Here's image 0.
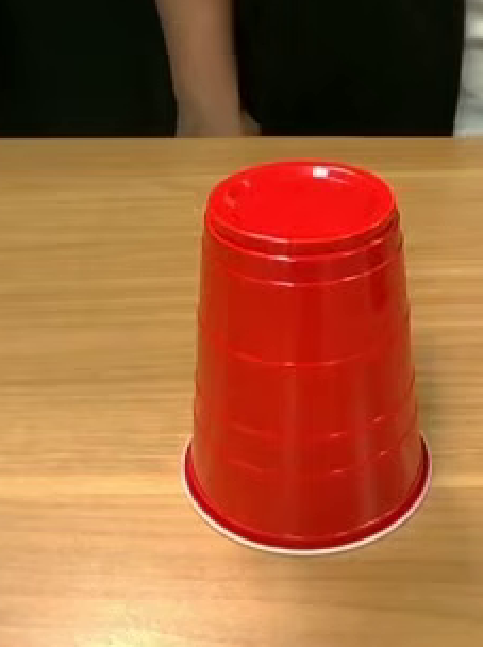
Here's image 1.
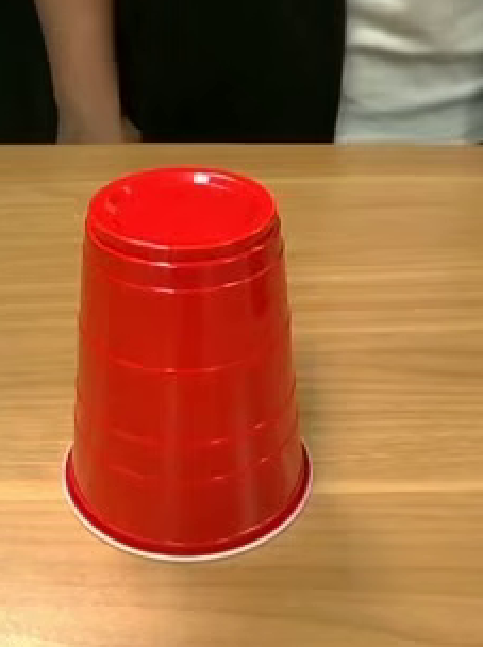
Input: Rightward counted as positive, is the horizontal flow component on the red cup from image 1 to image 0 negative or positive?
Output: positive
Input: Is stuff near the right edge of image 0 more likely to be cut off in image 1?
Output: no
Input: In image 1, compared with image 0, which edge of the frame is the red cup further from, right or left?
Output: right
